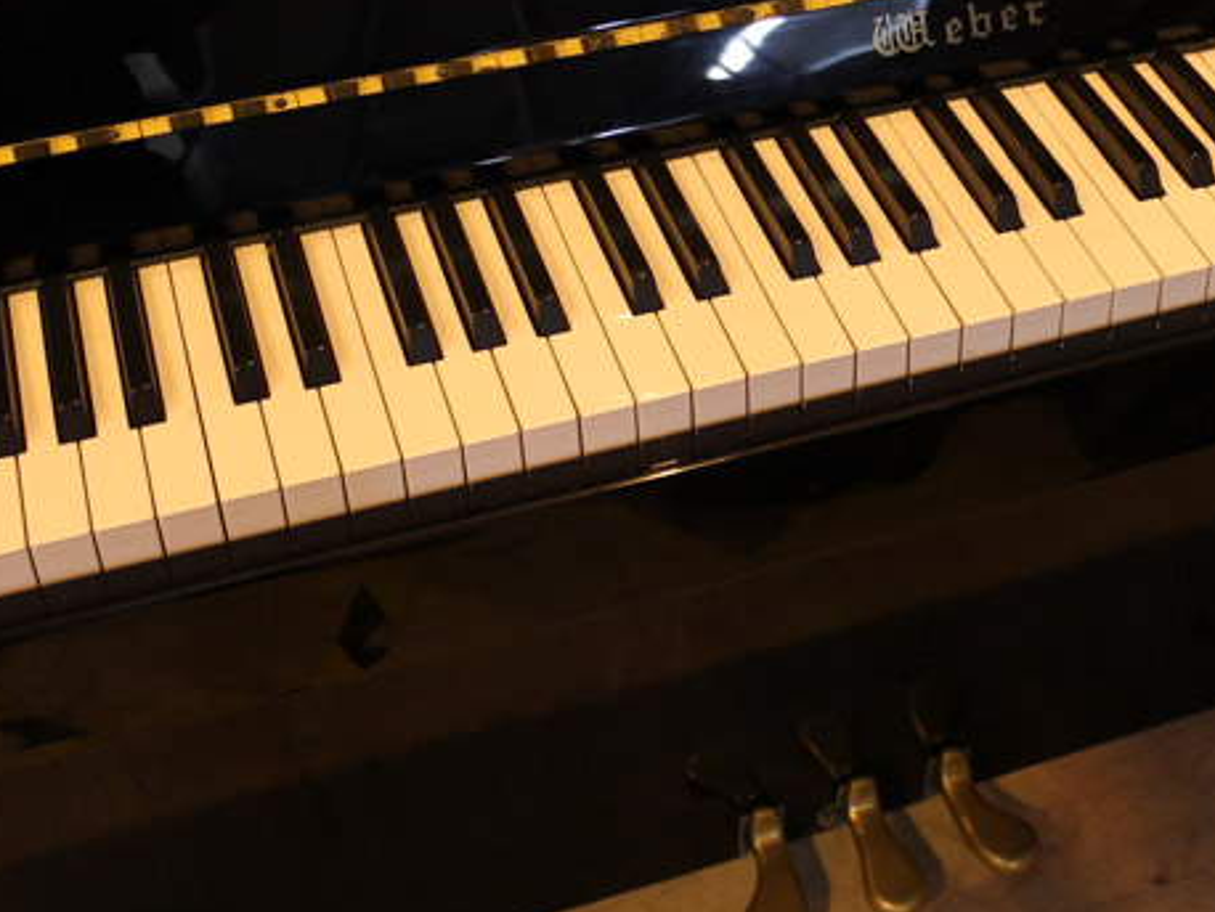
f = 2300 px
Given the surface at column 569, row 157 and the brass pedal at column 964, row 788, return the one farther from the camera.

The brass pedal at column 964, row 788.

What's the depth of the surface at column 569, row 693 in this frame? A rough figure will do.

1.24 meters.

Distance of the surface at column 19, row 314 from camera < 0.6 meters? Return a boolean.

False

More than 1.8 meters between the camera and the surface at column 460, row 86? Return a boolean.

False

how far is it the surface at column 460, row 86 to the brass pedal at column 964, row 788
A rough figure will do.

0.56 meters.

